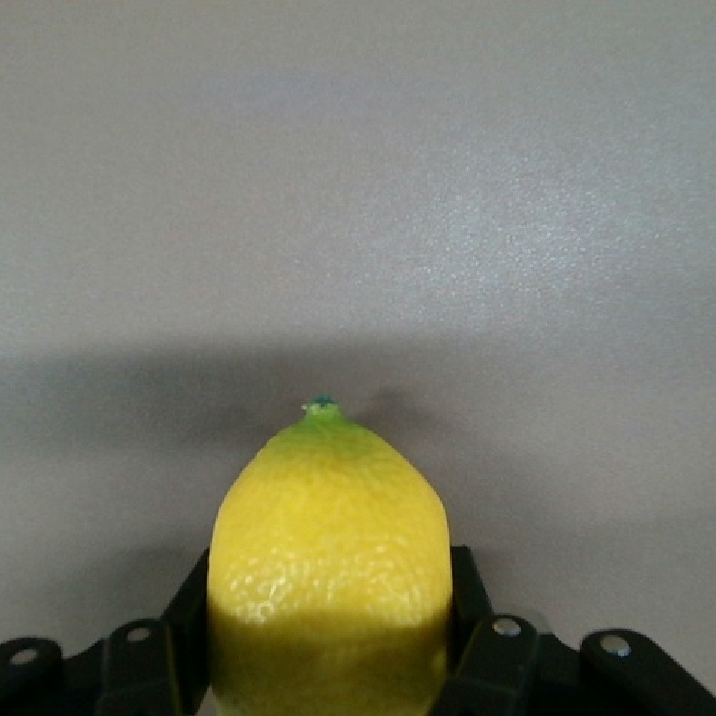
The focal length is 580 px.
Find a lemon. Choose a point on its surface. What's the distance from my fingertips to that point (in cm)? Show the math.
Where the fingertips would meet: at (338, 570), depth ≈ 16.4 cm
Lemon: at (331, 573), depth ≈ 11.4 cm
Ahead = object depth - fingertip depth = 11.4 - 16.4 = -5.0 cm
Right of the fingertips ≈ 0.2 cm
Down from the fingertips ≈ -1.7 cm
Distance = √(ahead² + right² + down²) = √((-5.0)² + 0.2² + (-1.7)²) = 5.3 cm
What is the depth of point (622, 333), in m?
0.162
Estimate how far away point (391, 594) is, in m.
0.115
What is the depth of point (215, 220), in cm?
16.2
